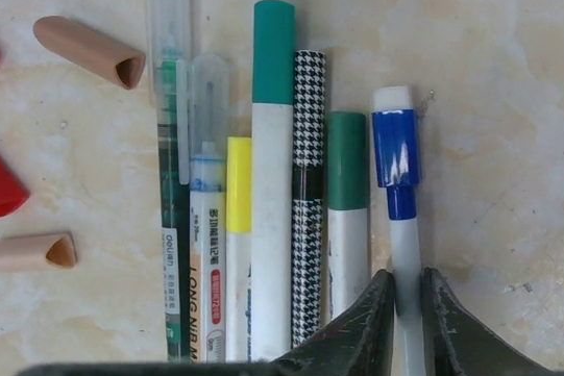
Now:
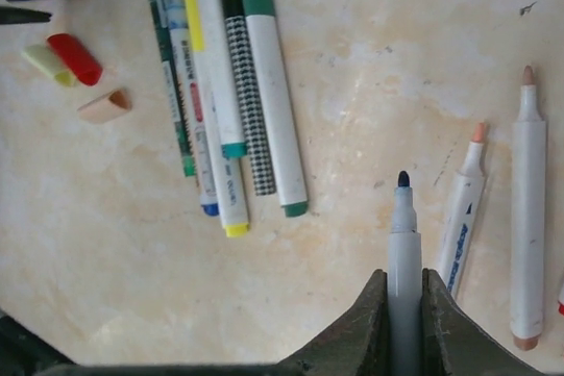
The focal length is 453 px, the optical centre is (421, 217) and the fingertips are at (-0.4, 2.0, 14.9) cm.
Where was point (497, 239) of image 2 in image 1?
out of view
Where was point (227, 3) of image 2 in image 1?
[302, 180]
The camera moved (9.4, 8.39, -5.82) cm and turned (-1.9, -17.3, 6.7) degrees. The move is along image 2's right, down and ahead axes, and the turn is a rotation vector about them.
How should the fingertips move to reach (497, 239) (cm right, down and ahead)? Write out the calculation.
Match in image 1: out of view, so can't triangulate
Depth by eye ≈ 19.0 cm
Right of the camera = (x - centre x) * depth / focal length = (497 - 421) * 19.0 / 453 = 3.2 cm
Down from the camera = (y - centre y) * depth / focal length = (239 - 217) * 19.0 / 453 = 0.9 cm
From the fingertips = (right, down, depth) - fingertips = (3.2, 0.9, 19.0) - (-0.4, 2.0, 14.9) = (3.6, -1.1, 4.1) cm
If I closed now, would that point be between the fingertips? no
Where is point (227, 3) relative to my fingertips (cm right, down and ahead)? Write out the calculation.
Match in image 1: (302, 180)
Lens distortion: small
Corrected for the turn = (302, 180) rotated by (1.9, 17.3, -6.7) degrees = (437, 172)
Shift in x = 437 - 227 = 210 px
Pixels from centre = 437 - 421 = 16 px
Depth = (focal length * move right - pixels from centre * move ahead) / shift = (453 * 9.4 - 16 * (-5.82)) / 210 = (4258.2 - (-93.12)) / 210 = 4351.32 / 210 = 20.7 cm
Right of the camera ≈ -9.0 cm
Down from the camera ≈ -9.9 cm
From the fingertips = (right, down, depth) - fingertips = (-9.0, -9.9, 20.7) - (-0.4, 2.0, 14.9) = (-8.6, -11.9, 5.8) cm
If I closed now, would that point be between the fingertips? no
